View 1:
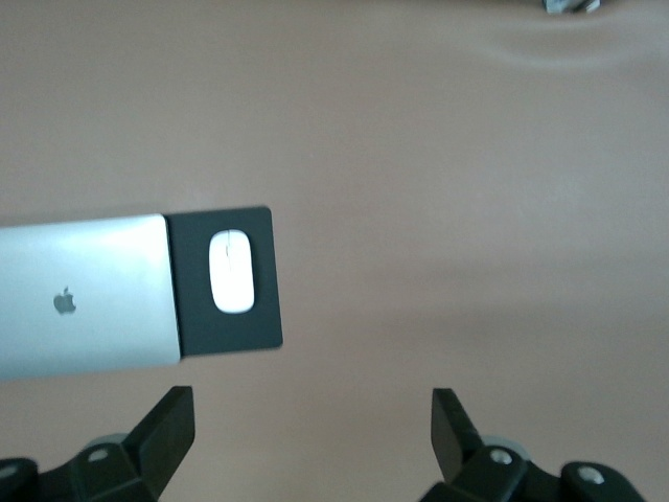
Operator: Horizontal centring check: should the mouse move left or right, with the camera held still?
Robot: right
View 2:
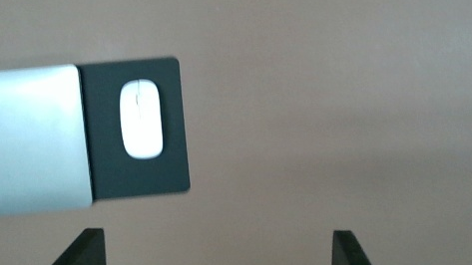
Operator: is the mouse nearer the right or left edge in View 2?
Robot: left
